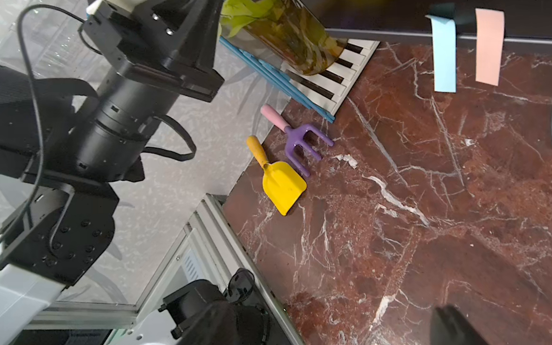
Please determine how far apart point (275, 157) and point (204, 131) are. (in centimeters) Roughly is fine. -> Approximately 16 cm.
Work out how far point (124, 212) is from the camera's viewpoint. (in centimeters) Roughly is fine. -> About 70 cm.
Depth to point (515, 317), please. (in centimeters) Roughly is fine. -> Close to 31 cm.
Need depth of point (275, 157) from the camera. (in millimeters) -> About 643 mm.
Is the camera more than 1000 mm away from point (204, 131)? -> No.
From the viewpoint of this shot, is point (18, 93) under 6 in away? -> No.
